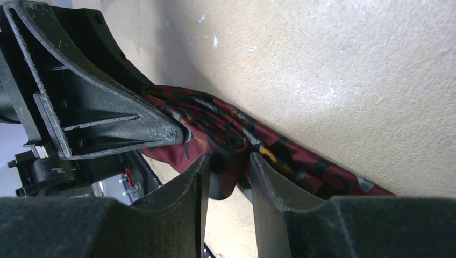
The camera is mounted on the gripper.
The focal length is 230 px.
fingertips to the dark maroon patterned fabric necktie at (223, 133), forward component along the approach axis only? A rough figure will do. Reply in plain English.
For the fingertips to be even with the dark maroon patterned fabric necktie at (223, 133), the arm must advance 0.02 meters.
